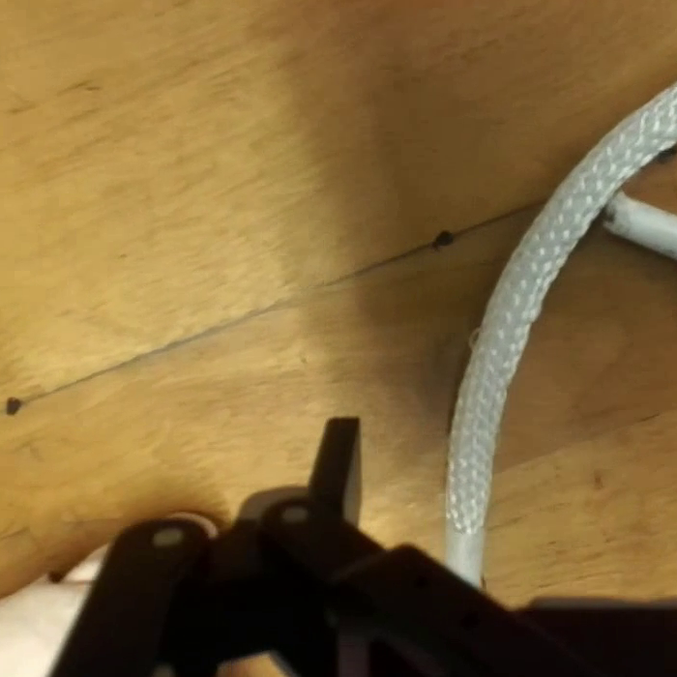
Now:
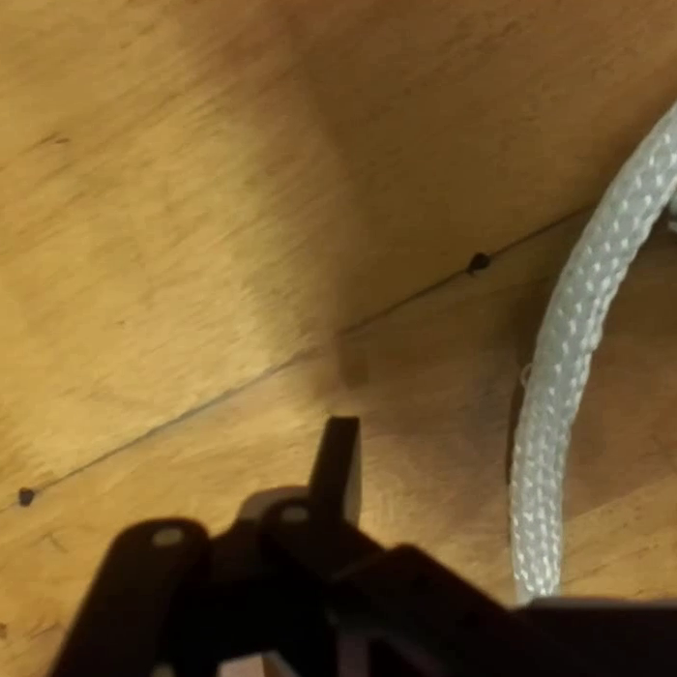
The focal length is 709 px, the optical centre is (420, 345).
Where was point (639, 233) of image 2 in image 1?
[579, 227]
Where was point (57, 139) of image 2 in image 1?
[88, 87]
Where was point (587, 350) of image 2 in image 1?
[527, 321]
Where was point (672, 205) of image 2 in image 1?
[608, 207]
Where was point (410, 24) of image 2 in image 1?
[408, 29]
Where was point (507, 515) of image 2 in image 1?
[445, 461]
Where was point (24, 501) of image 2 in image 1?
[11, 410]
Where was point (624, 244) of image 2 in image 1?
[565, 235]
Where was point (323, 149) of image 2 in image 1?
[322, 125]
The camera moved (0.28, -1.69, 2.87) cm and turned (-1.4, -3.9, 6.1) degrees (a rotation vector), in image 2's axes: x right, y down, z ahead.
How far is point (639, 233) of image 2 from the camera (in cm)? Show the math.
Match in image 1: (579, 227)
Lens distortion: small
Without the rotation = (579, 227) rotated by (1.4, 3.9, -6.1) degrees = (617, 188)
Disparity in y = 188 - 233 = -45 px
Pixels from centre = 188 - 345 = -157 px
Depth = (focal length × move down - pixels from centre × move ahead) / disparity = (709 × (-1.69) - (-157) × 2.87) / (-45) = (-1198.21 - (-450.59)) / (-45) = -747.62 / (-45) = 16.6 cm
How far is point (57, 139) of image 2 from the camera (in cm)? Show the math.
Match in image 1: (88, 87)
Lens distortion: small
Without the rotation = (88, 87) rotated by (1.4, 3.9, -6.1) degrees = (117, 109)
Disparity in x = 117 - 57 = 60 px
Pixels from centre = 117 - 420 = -303 px
Depth = (focal length × move right - pixels from centre × move ahead) / disparity = (709 × 0.28 - (-303) × 2.87) / 60 = (198.52 - (-869.61)) / 60 = 1068.13 / 60 = 17.8 cm
